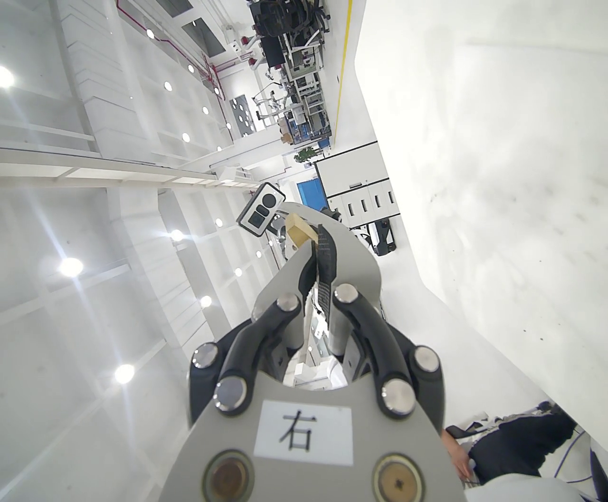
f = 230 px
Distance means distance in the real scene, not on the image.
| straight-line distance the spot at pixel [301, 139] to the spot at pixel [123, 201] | 385 cm |
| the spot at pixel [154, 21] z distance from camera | 394 cm |
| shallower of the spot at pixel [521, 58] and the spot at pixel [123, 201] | The spot at pixel [521, 58] |
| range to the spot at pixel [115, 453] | 219 cm |
